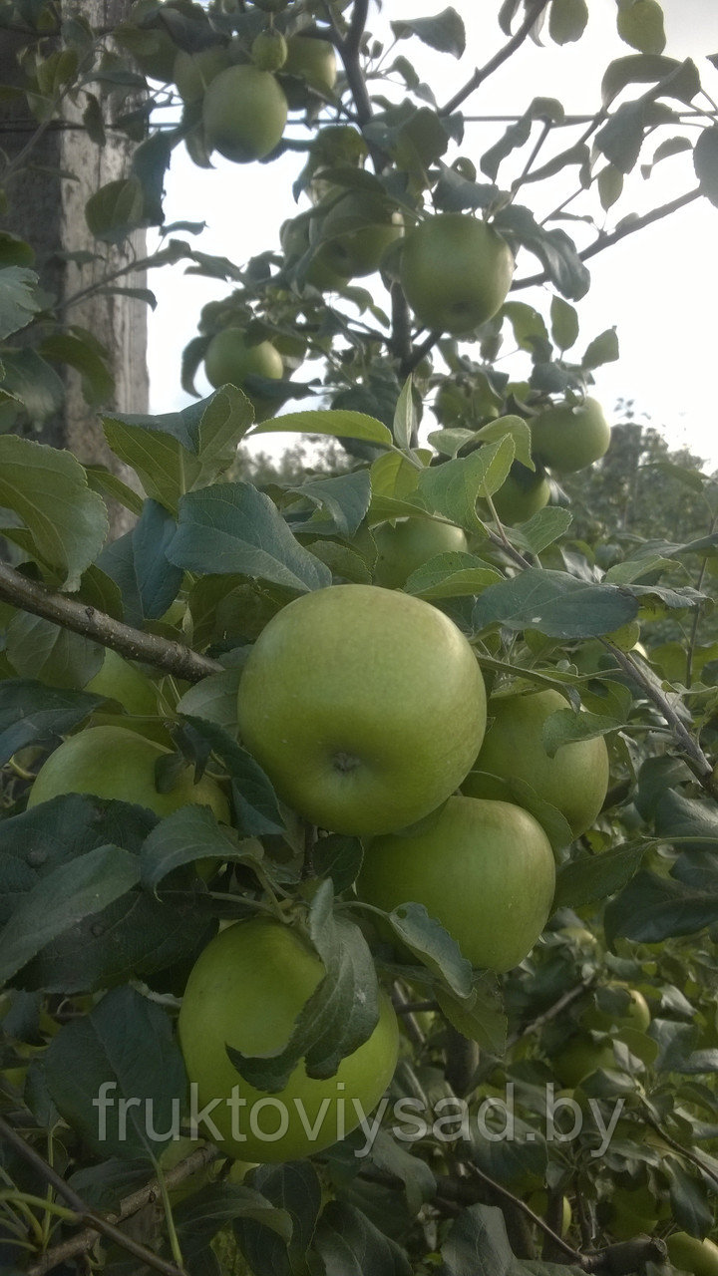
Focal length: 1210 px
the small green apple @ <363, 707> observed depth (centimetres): 36.2
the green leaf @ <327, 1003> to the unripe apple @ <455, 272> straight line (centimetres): 63.7
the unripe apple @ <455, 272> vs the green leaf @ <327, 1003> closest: green leaf
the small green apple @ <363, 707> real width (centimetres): 7.7
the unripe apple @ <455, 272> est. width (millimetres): 80
